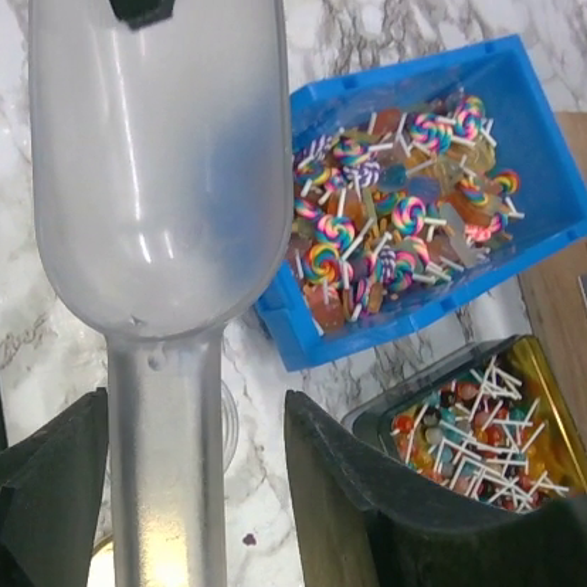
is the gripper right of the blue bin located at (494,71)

no

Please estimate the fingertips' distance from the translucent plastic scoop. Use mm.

74 millimeters

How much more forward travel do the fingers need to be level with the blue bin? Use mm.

323 millimeters

